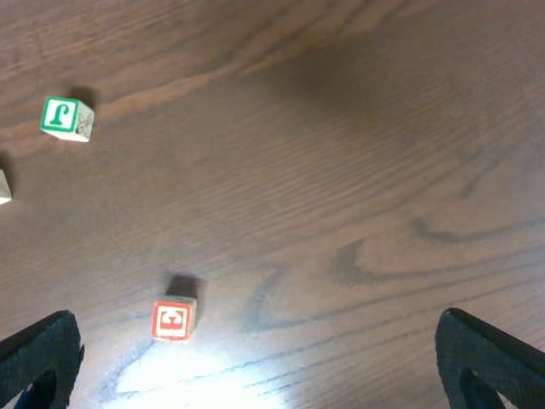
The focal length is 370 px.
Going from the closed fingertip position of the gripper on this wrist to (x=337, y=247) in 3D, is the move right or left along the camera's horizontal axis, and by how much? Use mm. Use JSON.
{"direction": "right", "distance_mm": 63}

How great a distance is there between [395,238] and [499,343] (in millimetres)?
271

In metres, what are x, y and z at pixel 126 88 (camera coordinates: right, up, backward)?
(-0.136, 0.108, -0.335)

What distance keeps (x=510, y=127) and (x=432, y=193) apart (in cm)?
9.7

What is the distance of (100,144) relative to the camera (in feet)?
1.083

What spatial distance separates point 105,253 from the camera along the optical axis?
0.324 m

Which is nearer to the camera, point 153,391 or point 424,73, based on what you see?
point 153,391

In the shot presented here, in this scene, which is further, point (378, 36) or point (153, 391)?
point (378, 36)

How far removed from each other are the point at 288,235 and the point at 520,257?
0.686ft

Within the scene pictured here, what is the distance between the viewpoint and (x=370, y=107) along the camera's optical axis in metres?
0.344

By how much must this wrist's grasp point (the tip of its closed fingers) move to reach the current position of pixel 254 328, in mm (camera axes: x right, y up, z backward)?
(-11, -75, -231)

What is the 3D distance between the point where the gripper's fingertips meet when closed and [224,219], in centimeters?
24.0

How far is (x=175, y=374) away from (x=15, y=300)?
0.159 metres

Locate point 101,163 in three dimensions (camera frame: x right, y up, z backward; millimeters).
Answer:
(-157, 38, -329)

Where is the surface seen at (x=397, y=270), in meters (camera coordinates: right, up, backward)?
(0.111, -0.059, -0.335)

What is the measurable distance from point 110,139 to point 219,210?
0.121m

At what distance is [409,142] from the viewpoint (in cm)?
34.3

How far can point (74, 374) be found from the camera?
93 mm

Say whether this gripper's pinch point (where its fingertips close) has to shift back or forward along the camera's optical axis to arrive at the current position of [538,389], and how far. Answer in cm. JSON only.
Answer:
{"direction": "back", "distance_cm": 3.3}

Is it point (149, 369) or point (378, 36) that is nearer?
point (149, 369)

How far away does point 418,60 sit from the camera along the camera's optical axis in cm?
34.9

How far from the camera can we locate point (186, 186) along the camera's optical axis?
33.1 cm

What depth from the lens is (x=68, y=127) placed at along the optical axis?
0.300 meters

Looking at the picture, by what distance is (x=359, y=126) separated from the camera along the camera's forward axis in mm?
342

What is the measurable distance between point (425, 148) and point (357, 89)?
0.082 metres
